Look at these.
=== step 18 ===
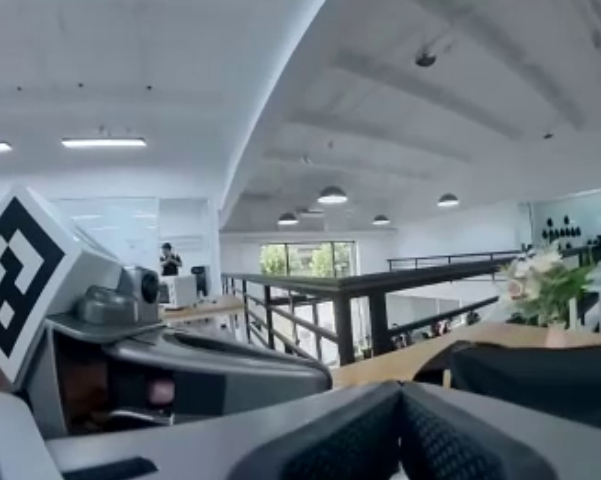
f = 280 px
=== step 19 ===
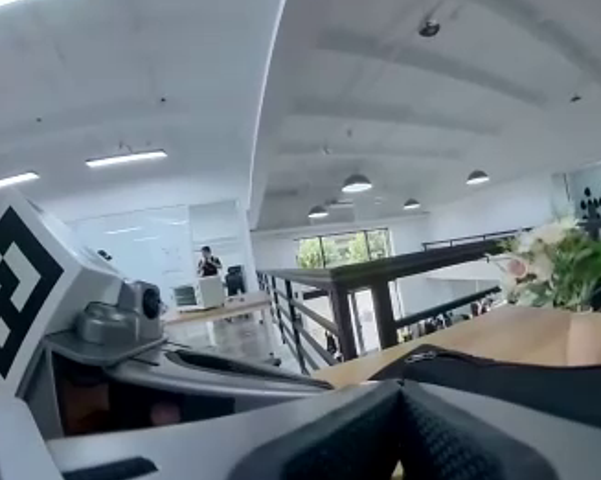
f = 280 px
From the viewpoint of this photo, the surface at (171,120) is 4.49 meters away.
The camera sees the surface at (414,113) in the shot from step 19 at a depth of 4.48 meters.
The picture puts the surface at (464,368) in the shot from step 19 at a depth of 0.21 meters.
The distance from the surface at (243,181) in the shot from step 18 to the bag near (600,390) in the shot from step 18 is 3.71 meters.
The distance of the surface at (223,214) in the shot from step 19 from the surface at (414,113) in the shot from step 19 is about 3.95 meters.
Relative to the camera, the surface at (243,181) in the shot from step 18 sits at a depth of 3.61 meters.
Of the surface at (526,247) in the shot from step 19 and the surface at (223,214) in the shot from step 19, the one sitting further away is the surface at (223,214) in the shot from step 19.
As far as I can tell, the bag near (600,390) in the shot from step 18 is 0.17 meters from the camera.
